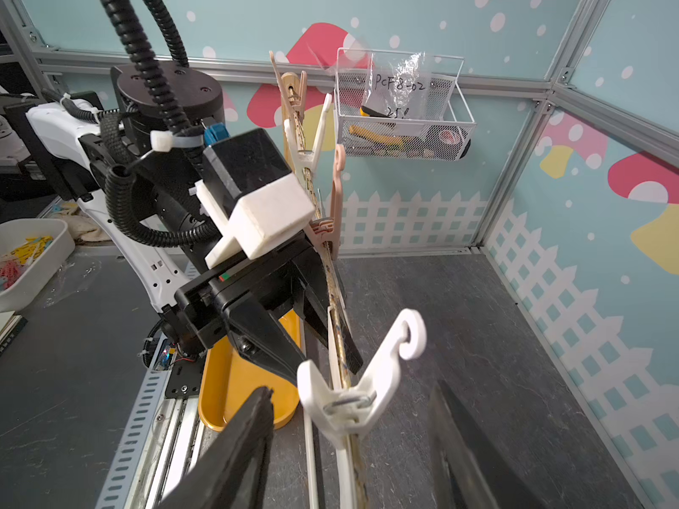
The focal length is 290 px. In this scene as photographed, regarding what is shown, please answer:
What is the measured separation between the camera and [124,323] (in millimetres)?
616

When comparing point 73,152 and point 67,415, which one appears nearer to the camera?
point 73,152

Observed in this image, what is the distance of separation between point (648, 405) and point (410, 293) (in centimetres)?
45.2

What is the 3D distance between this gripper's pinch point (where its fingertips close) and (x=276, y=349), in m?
0.08

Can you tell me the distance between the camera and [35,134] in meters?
0.34

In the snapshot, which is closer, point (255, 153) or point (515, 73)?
point (255, 153)

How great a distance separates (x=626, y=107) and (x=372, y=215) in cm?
55.0

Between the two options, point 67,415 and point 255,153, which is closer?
point 255,153

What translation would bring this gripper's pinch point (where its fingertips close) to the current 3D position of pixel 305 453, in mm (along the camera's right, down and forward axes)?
(-58, 259, 387)

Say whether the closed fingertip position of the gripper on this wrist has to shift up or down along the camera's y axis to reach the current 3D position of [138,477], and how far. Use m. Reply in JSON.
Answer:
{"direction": "down", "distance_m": 0.267}

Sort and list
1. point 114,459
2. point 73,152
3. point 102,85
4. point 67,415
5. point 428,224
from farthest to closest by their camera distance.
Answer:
point 428,224, point 102,85, point 67,415, point 114,459, point 73,152

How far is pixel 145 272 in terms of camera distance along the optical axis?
0.45m

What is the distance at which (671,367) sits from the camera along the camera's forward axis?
450 mm

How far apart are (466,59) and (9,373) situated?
3.410 ft

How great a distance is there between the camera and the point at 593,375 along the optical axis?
57.5 centimetres

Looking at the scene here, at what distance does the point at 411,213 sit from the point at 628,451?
2.082 ft

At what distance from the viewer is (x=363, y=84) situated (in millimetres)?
563

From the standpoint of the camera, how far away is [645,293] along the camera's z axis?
1.572 ft

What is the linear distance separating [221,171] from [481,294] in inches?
29.80

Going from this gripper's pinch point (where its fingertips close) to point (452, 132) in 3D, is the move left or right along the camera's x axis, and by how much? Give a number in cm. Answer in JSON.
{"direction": "right", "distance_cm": 20.2}

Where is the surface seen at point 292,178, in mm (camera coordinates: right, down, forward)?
(-22, -34, 135)

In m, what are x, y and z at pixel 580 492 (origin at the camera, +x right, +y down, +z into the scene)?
(0.396, 0.363, 0.466)

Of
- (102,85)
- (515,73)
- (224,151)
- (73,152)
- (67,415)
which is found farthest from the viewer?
(515,73)

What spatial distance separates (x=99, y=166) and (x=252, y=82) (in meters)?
0.35

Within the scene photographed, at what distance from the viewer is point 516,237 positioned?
0.77 meters

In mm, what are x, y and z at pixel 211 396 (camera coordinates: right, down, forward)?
(-217, 225, 495)

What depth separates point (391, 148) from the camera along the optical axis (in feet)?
1.76
